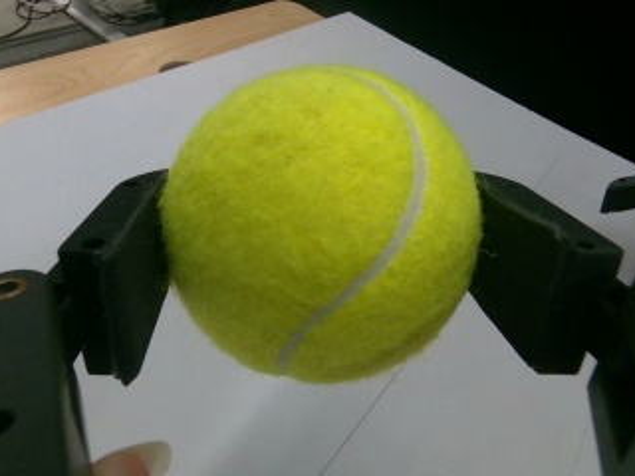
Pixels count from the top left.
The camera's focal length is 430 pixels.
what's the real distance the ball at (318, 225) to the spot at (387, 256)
0.013 m.
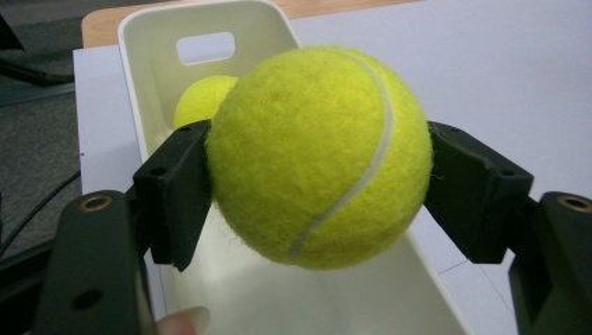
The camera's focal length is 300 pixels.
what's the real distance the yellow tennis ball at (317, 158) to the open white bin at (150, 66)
0.180 m.
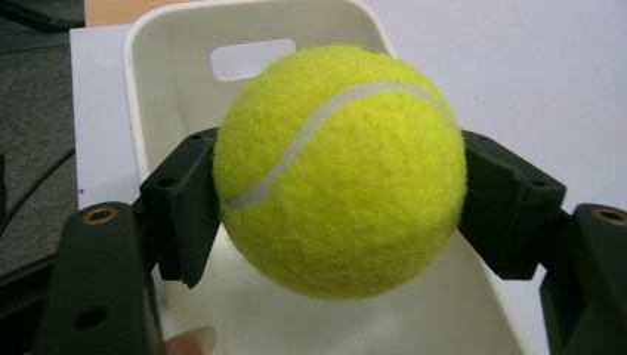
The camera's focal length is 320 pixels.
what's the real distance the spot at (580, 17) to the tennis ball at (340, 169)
0.370 m.
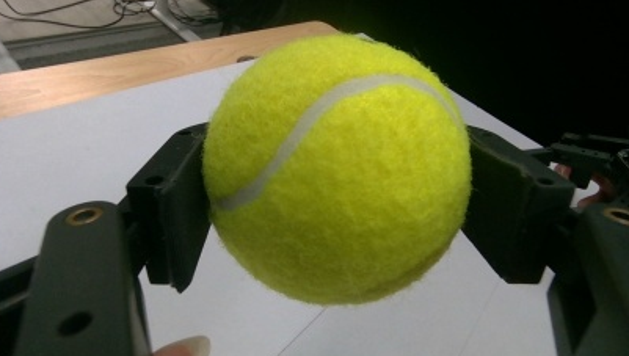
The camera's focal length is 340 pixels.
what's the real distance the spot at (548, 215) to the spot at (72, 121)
0.363 m.
